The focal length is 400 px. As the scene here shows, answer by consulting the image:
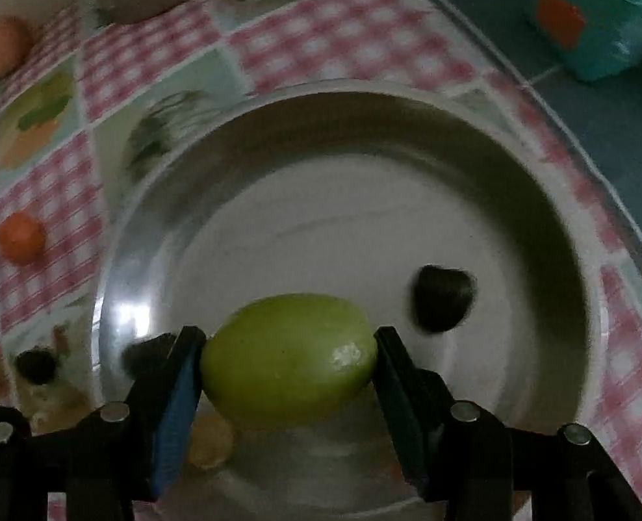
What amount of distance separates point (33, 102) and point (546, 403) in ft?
1.44

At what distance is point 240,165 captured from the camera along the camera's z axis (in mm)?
200

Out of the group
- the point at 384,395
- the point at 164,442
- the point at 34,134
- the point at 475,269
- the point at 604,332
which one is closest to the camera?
the point at 164,442

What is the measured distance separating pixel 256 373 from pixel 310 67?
0.19 m

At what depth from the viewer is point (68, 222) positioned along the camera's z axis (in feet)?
0.76

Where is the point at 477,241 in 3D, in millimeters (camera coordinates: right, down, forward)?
(74, -8, 177)

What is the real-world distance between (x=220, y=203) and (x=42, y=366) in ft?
0.50

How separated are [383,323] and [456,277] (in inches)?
1.63

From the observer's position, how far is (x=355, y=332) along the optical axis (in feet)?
0.35

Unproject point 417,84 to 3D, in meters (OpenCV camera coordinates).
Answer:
(0.057, -0.099, 0.207)

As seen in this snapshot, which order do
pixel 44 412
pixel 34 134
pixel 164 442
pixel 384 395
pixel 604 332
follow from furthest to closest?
pixel 34 134, pixel 44 412, pixel 604 332, pixel 384 395, pixel 164 442

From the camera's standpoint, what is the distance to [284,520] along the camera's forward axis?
0.16 meters

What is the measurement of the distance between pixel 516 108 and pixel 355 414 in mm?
181

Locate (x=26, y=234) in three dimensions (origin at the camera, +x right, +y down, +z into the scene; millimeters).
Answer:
(-194, -14, 211)

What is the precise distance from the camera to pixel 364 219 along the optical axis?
193 millimetres

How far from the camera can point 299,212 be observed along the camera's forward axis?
0.656 ft

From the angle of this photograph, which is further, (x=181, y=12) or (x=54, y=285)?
(x=181, y=12)

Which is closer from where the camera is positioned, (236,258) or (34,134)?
(236,258)

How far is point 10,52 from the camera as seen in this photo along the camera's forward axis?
290 millimetres

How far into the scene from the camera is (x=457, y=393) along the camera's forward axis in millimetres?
164

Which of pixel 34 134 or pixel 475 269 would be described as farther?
pixel 34 134

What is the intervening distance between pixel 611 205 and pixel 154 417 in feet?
0.72

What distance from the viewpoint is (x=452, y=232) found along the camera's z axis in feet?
0.59
